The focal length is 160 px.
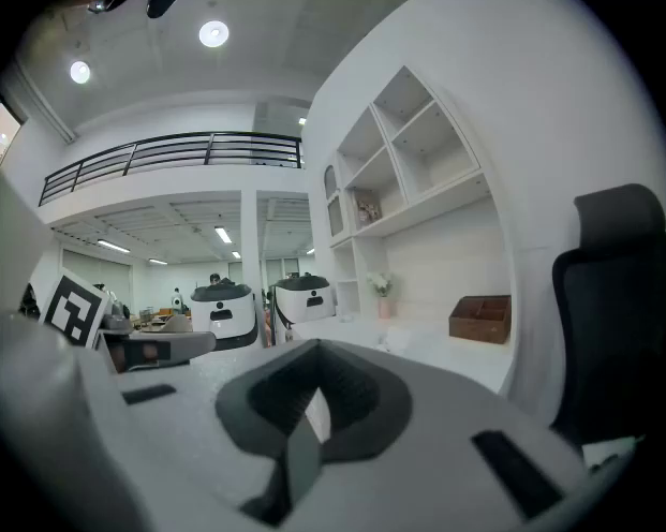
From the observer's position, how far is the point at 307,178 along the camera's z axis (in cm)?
223.0

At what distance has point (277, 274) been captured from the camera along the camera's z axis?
4.245 meters

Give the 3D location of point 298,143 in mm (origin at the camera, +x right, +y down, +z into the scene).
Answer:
(-612, -2261, 2491)

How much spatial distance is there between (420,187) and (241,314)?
1.394 m

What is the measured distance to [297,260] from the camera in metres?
4.468

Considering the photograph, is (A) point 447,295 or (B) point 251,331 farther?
(B) point 251,331

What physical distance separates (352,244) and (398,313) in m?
0.522

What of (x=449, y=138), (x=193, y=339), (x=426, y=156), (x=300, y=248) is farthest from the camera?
(x=300, y=248)

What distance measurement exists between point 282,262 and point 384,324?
3.889 meters

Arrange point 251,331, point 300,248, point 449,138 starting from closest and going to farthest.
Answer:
point 449,138 → point 251,331 → point 300,248

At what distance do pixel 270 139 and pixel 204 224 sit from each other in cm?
222.1

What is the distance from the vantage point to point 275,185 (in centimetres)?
206.7

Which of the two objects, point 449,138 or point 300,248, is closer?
point 449,138

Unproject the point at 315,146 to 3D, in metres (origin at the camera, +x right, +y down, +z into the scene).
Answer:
(-0.215, -1.588, 1.836)

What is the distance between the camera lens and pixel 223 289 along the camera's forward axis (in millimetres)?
1087

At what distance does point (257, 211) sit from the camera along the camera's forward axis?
9.143 feet

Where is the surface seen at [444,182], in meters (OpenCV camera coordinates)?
(0.358, -0.262, 0.425)

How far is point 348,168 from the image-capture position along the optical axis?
0.994 m

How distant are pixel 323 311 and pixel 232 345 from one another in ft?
2.647

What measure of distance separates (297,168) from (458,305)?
2.626 meters

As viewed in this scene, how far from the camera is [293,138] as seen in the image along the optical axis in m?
2.451

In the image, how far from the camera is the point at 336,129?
135.6cm
